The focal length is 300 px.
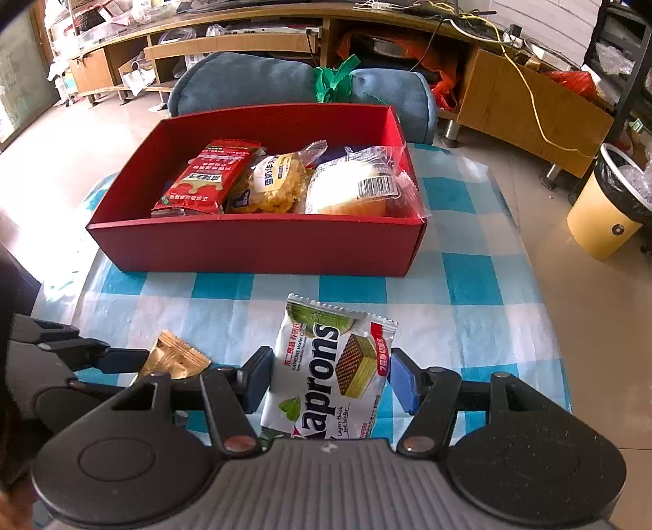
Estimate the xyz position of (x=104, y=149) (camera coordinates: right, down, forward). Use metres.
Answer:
(-0.881, -0.531, 0.863)

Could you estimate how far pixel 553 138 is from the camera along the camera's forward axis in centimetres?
57.9

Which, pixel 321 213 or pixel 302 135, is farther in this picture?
pixel 302 135

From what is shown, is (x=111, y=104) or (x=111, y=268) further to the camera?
(x=111, y=104)

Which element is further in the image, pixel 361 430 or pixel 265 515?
pixel 361 430

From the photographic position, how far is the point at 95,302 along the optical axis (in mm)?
241

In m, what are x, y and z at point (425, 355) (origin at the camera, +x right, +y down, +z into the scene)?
(0.075, 0.056, 0.223)

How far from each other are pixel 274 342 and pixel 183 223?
114 mm

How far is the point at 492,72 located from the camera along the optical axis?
1.752 ft

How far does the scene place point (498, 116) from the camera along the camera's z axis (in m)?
0.623

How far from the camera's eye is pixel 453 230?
0.288 m

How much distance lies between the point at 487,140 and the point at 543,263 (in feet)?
1.757

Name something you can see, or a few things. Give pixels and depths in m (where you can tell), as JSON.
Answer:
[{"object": "blue-and-white checked cloth", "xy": [469, 285], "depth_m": 0.256}, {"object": "red box", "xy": [261, 249], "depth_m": 0.230}, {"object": "blue bolster cushion", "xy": [285, 88], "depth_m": 0.330}, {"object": "gold packet", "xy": [173, 361], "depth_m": 0.203}, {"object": "yellow waste bin", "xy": [607, 212]}]

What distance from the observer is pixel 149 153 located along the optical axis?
0.917 ft

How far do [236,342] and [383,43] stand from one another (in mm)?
886

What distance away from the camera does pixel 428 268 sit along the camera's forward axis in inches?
10.40

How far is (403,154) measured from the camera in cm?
24.0

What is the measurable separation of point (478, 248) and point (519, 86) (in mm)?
616
